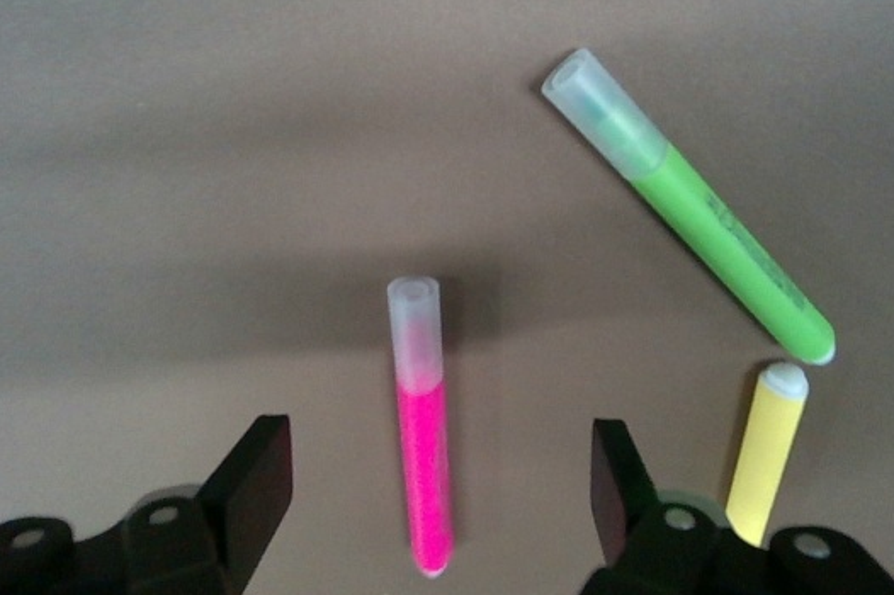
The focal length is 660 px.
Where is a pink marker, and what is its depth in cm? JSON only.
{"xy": [422, 430], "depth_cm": 22.6}
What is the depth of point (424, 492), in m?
0.242
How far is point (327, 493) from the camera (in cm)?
25.3
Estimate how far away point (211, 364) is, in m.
0.220
